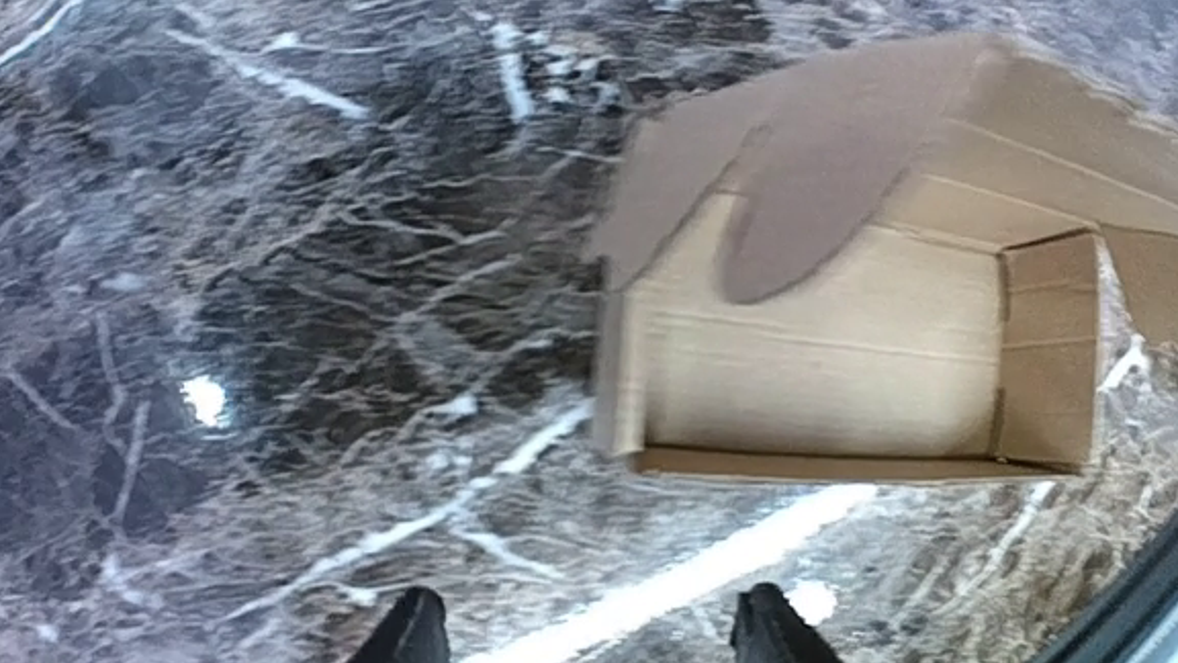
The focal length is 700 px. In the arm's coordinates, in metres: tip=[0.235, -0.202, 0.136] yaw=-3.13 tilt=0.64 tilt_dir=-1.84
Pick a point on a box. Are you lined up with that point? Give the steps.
Box: at (917, 230)
Going straight down, the gripper lands at: (516, 495)
Gap right in the picture ≈ 0.152 m
Gap up in the picture ≈ 0.089 m
Picture right, in the arm's axes = (cos(yaw), sin(yaw)) = (cos(-3.13), sin(-3.13)) = (-1.000, -0.012)
Picture up, in the arm's axes = (-sin(yaw), cos(yaw)) = (0.012, -1.000)
Move = gap right × picture right + gap up × picture up = 0.152 × (-1.000, -0.012) + 0.089 × (0.012, -1.000) = (-0.151, -0.091) m
Goal = tip + move = (0.235, -0.202) + (-0.151, -0.091) = (0.084, -0.293) m
Length of the move = √((-0.151)² + (-0.091)²) = 0.176 m
Lined up (within 0.02 m)? 0.176 ≥ 0.02, so no
